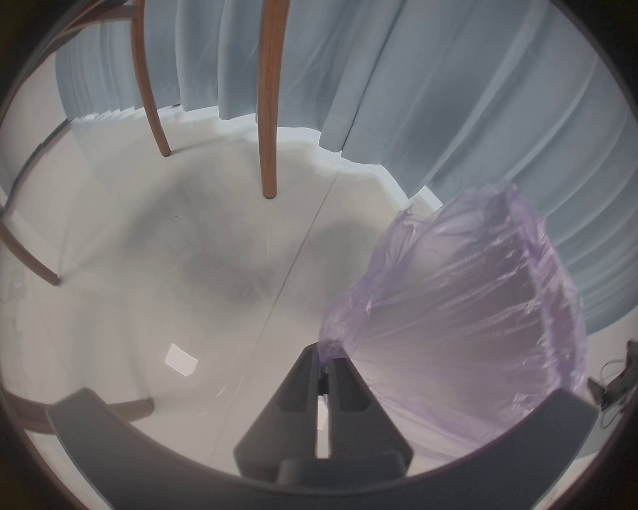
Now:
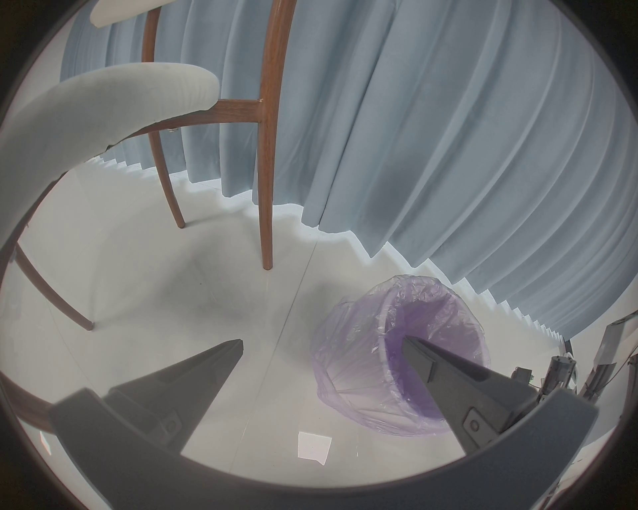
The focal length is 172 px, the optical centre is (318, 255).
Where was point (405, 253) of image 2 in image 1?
[447, 201]
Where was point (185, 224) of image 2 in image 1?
[171, 152]
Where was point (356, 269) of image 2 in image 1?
[389, 211]
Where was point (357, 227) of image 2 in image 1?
[391, 160]
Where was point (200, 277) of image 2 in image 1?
[177, 208]
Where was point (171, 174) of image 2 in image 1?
[165, 109]
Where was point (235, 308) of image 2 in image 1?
[218, 247]
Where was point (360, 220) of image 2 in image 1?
[396, 151]
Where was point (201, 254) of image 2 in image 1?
[184, 182]
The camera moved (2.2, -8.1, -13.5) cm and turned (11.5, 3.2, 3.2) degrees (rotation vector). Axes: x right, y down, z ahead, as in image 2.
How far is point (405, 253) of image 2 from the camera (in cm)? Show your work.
In image 1: (447, 201)
Lens distortion: too large to triangulate
Depth ≈ 59.1 cm
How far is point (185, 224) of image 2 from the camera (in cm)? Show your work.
In image 1: (171, 152)
Lens distortion: too large to triangulate
Depth ≈ 48.8 cm
